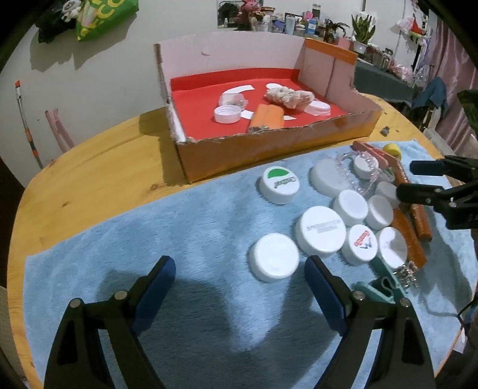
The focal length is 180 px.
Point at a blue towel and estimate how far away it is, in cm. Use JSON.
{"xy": [179, 227], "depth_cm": 13.5}
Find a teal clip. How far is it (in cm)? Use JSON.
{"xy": [379, 284], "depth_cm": 10.0}
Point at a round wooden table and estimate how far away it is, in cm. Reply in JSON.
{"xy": [99, 179], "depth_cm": 17.2}
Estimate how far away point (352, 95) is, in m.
0.218
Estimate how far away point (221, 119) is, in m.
0.196
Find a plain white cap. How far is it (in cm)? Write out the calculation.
Pixel: (274, 261)
Opposite edges: (248, 263), (298, 250)
Size in pixels = sqrt((298 - 248)^2 + (263 - 250)^2) = 52 px
Physical size: about 3.4 cm
Depth = focal length * physical size / size in pixels = 180 * 3.4 / 52 = 11.8 cm
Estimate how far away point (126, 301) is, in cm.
6.2
